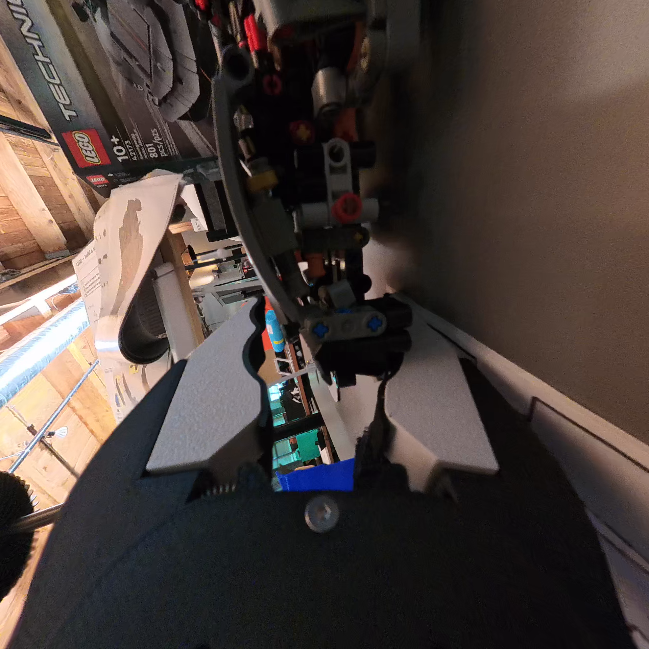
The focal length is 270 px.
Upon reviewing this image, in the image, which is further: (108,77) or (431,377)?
(108,77)

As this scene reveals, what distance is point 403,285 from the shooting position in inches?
5.32

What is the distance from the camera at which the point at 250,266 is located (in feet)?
5.909

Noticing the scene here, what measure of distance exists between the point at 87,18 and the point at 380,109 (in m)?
0.432

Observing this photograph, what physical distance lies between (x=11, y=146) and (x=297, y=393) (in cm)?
441.3

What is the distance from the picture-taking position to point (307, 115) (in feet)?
0.305

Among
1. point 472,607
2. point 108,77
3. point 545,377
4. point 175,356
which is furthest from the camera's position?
point 108,77

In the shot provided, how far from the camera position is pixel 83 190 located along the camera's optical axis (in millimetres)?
4566

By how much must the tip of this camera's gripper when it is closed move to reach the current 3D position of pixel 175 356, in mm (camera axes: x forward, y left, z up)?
(155, 168, -52)

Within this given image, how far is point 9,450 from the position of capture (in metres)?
2.406

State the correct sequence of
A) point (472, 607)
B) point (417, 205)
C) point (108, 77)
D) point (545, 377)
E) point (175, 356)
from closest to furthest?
point (472, 607), point (545, 377), point (417, 205), point (175, 356), point (108, 77)

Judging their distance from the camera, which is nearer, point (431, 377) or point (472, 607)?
point (472, 607)

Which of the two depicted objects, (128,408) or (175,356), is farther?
(128,408)

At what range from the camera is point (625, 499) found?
0.063 meters

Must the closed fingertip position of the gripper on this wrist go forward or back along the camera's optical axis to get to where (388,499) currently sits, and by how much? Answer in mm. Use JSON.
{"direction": "back", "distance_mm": 101}

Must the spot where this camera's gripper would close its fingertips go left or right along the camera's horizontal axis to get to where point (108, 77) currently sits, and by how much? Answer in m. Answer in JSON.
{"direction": "left", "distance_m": 0.264}

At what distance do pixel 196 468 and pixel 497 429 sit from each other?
0.236 feet

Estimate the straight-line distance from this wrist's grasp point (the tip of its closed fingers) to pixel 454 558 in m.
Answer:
0.122

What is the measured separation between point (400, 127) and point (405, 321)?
0.251 ft

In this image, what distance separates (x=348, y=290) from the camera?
99 mm

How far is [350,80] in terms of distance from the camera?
0.268 ft

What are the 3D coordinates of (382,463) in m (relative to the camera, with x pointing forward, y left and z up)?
(0.069, -0.015, -0.035)

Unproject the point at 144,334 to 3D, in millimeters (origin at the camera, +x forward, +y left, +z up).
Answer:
(304, 201, -11)

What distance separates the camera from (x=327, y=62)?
3.19 inches

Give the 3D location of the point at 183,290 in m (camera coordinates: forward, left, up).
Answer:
(0.318, 0.165, 0.039)

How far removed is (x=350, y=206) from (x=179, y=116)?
1.381 ft

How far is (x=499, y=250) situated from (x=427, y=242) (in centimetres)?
3.3
